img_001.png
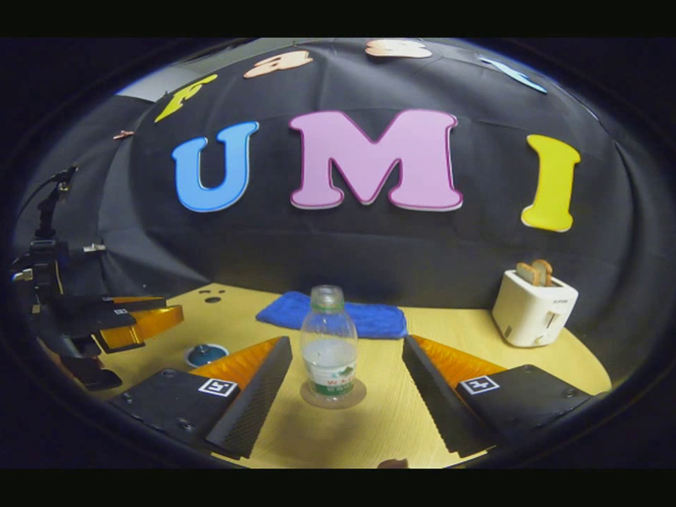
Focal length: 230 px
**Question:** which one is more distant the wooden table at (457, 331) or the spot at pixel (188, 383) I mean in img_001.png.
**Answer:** The wooden table at (457, 331)

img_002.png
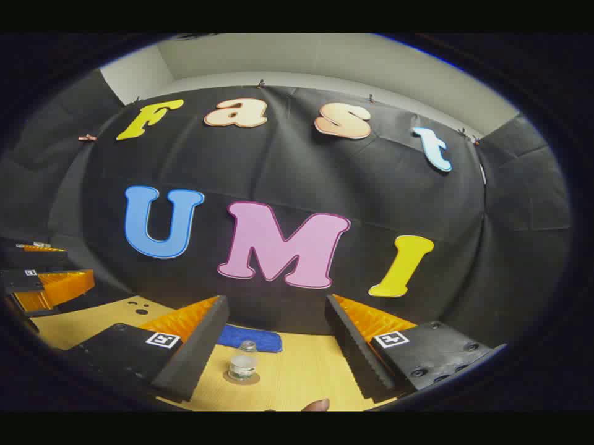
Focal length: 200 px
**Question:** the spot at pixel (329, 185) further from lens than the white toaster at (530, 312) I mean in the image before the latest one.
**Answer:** Yes

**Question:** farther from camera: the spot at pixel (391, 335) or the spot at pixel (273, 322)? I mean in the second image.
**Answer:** The spot at pixel (273, 322)

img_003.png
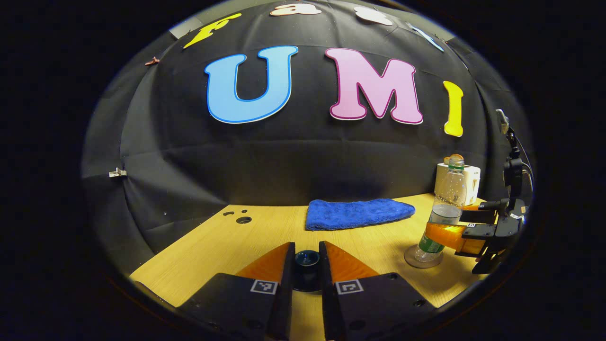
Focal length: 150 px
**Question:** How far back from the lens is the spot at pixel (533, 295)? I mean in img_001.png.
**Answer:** 359 millimetres

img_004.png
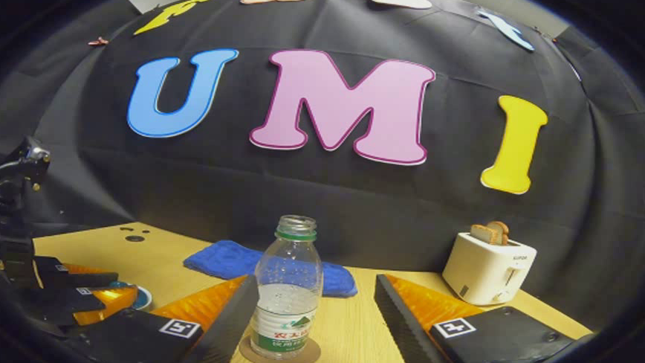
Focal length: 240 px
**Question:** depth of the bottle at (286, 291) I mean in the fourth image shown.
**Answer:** 207 millimetres

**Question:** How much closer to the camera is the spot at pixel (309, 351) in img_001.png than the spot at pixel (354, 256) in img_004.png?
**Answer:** 352 millimetres

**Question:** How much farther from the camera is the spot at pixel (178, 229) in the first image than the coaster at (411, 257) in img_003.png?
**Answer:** 514 millimetres

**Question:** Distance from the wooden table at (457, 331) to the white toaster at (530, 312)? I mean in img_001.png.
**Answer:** 203 millimetres

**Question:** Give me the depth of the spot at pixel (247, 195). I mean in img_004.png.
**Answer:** 604 millimetres

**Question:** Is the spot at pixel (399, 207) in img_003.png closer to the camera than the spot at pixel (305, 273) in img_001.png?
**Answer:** Yes

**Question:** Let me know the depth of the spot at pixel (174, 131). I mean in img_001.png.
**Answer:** 621 millimetres

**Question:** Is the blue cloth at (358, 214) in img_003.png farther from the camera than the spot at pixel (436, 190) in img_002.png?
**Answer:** No

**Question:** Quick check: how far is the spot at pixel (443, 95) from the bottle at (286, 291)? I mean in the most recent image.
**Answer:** 654 millimetres

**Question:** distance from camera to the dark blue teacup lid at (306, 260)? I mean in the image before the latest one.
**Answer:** 117 millimetres

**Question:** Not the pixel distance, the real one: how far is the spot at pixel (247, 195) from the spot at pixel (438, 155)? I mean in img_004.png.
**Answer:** 503 millimetres

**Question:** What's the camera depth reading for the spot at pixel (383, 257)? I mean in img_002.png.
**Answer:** 730 millimetres

